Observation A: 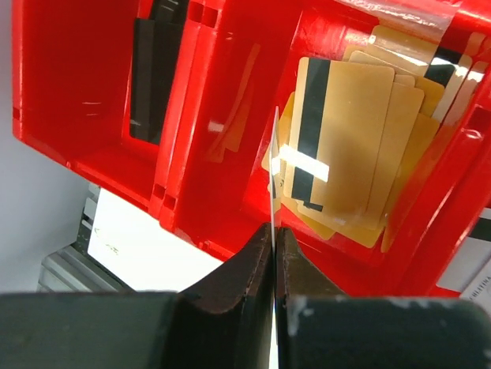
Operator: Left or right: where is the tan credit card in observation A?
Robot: Right.
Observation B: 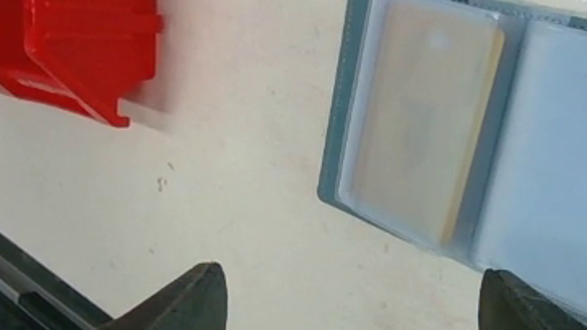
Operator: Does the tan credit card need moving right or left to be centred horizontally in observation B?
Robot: Left.
